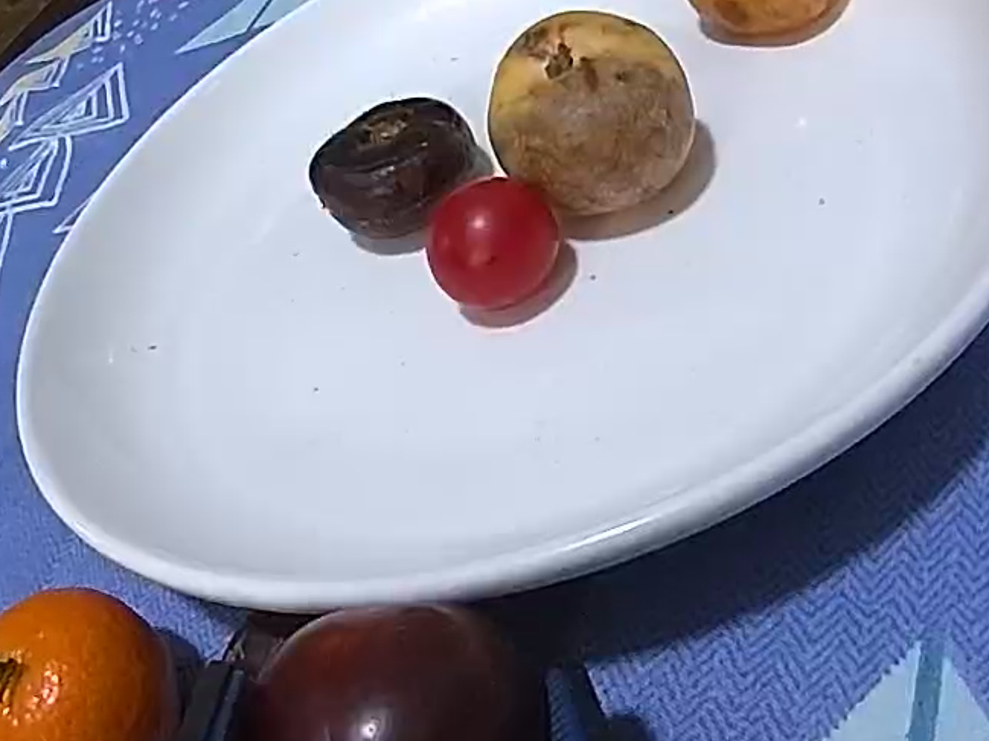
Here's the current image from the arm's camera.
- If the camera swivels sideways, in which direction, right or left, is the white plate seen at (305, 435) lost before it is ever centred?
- Right
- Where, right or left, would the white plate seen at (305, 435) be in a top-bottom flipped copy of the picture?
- Left
